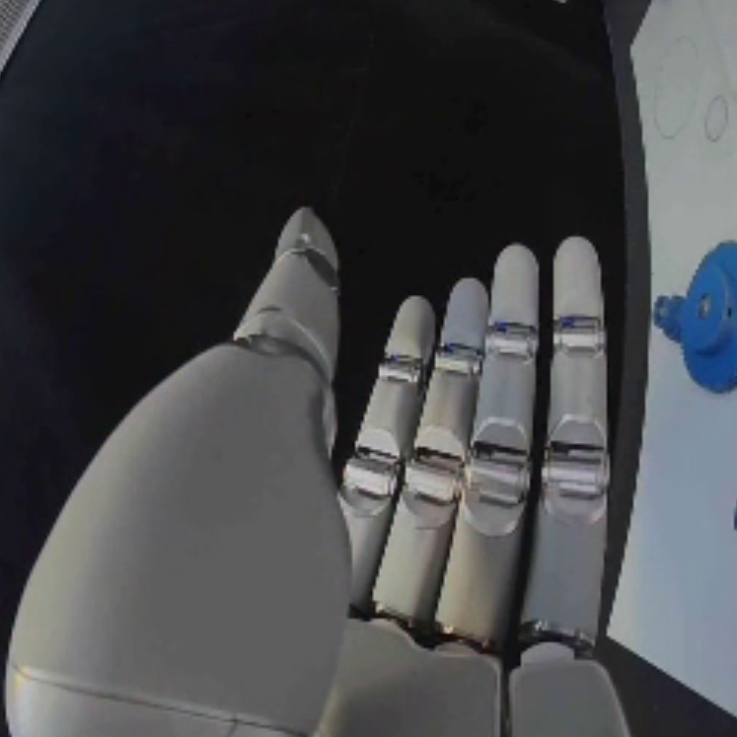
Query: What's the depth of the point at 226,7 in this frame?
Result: ~73.1 centimetres
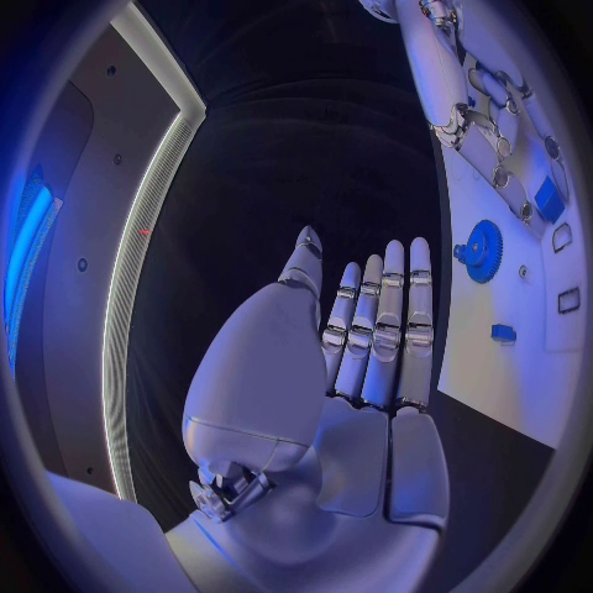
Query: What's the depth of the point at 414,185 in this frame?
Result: ~52.4 centimetres
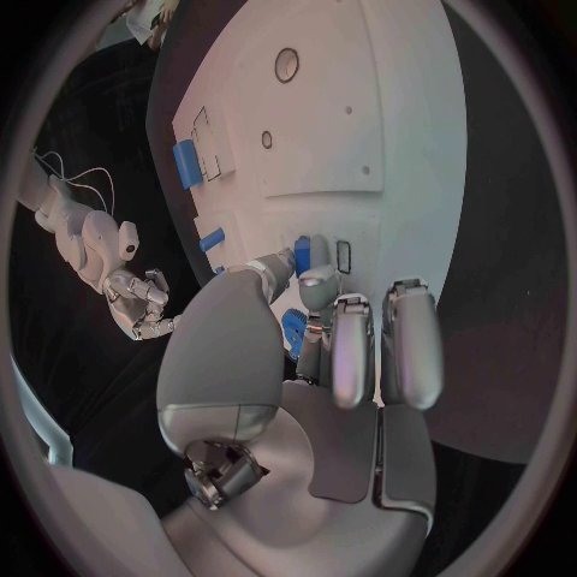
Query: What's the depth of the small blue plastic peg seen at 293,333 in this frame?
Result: ~22.4 centimetres
